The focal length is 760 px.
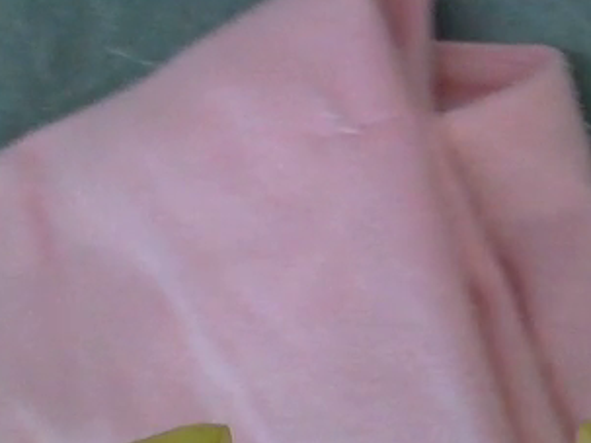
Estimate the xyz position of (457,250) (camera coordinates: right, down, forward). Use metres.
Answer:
(0.030, 0.005, 0.137)

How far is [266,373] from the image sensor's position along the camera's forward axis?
16.7cm

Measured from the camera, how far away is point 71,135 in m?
0.205

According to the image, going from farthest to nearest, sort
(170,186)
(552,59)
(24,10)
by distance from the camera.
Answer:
(24,10)
(170,186)
(552,59)

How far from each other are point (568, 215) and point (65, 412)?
14.0 centimetres

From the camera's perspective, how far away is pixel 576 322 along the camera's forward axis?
5.36 inches

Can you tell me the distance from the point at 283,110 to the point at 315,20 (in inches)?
0.74

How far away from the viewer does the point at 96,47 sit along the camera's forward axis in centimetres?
22.0

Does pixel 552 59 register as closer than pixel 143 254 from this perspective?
Yes

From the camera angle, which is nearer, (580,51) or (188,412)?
(580,51)

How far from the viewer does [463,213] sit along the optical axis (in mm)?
138

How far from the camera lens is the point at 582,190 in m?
0.132

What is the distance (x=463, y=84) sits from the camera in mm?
144

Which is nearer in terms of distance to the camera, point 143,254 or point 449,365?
point 449,365

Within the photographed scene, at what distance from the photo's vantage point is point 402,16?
0.463ft

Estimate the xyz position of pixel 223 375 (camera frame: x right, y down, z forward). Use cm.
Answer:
(-1.5, 3.4, 17.6)

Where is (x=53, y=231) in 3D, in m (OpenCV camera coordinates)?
(-0.063, 0.002, 0.213)

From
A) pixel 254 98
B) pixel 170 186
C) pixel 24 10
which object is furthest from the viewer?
pixel 24 10

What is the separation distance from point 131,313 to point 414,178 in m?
0.087

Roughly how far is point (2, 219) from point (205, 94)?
92 mm

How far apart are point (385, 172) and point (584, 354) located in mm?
50

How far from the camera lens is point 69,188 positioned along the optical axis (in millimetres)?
206

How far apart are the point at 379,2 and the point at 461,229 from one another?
4.4 centimetres
